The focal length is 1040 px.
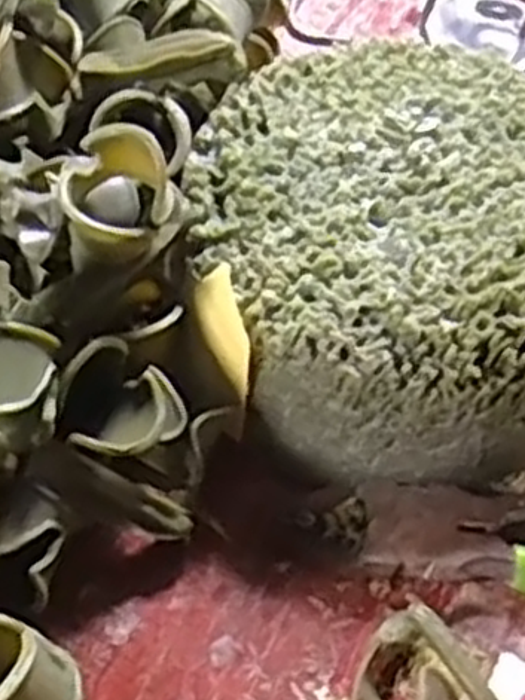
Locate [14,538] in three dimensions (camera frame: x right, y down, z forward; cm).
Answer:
(-4.9, 3.7, 20.4)

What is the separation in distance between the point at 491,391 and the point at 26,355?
0.093 m

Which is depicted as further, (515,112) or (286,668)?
(515,112)

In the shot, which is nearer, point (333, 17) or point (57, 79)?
point (57, 79)

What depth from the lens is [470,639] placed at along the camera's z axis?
22.1 centimetres

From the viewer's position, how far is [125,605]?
0.722ft

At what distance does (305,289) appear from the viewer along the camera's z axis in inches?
8.50

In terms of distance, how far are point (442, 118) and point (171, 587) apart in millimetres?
122

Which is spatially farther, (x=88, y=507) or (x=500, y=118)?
(x=500, y=118)

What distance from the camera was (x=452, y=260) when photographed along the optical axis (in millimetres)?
219

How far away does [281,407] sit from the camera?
0.224 m

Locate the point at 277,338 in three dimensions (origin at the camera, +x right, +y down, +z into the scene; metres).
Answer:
(0.003, -0.002, 0.213)

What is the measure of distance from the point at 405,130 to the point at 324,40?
96 mm

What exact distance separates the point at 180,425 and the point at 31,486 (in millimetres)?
33

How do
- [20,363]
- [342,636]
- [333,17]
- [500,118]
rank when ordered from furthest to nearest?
[333,17] → [500,118] → [342,636] → [20,363]

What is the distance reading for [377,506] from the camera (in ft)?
0.743

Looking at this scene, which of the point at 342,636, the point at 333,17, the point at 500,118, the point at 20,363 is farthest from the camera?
the point at 333,17

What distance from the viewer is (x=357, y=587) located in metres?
0.225

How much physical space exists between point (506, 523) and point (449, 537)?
14 millimetres

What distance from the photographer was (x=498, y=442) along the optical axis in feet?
0.746

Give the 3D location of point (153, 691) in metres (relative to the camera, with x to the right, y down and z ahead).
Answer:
(-0.022, 0.070, 0.211)

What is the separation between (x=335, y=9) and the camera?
1.080ft

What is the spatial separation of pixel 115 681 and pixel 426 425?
83mm
